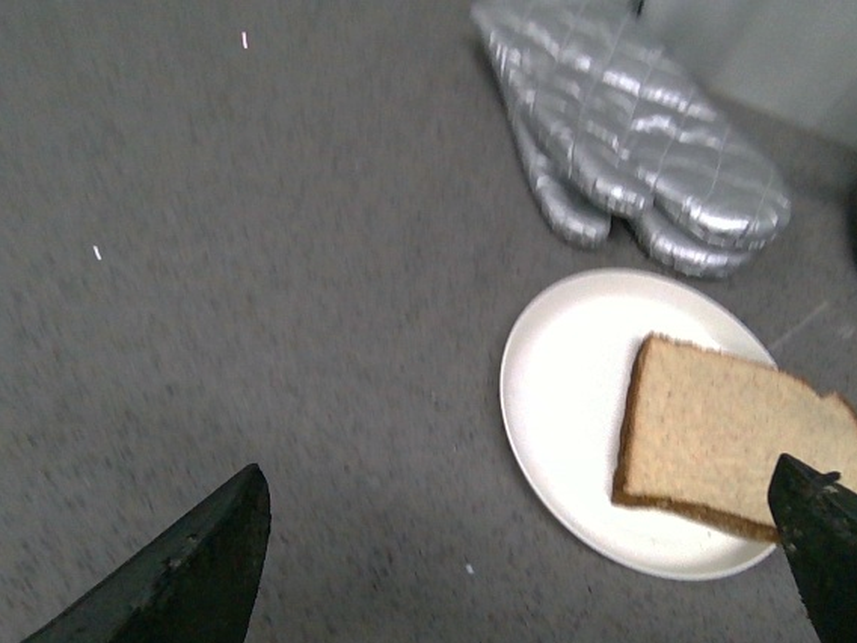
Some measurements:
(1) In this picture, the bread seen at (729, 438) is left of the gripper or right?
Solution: Right.
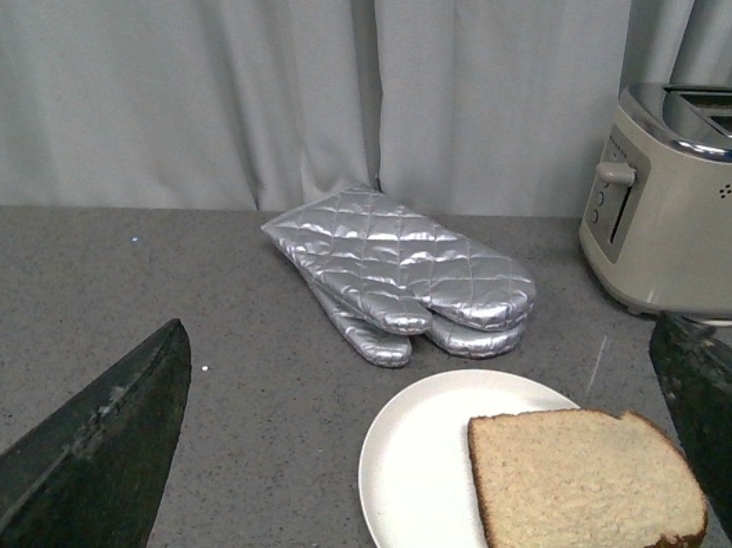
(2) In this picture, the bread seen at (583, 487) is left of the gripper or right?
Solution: Right.
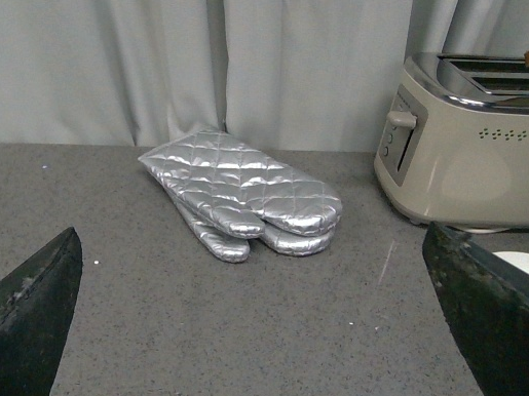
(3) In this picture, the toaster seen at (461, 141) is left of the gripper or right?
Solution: Right.
